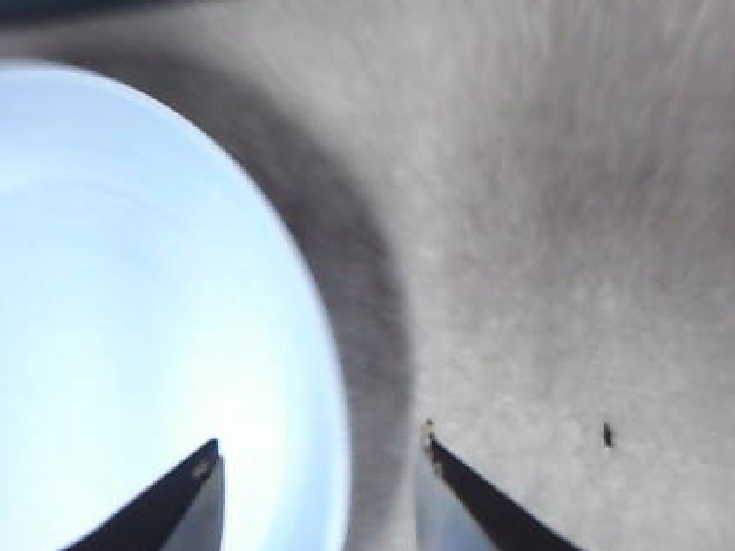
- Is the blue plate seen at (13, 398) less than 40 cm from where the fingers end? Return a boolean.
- true
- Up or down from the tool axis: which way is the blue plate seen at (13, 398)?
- down
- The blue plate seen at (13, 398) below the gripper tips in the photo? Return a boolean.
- false
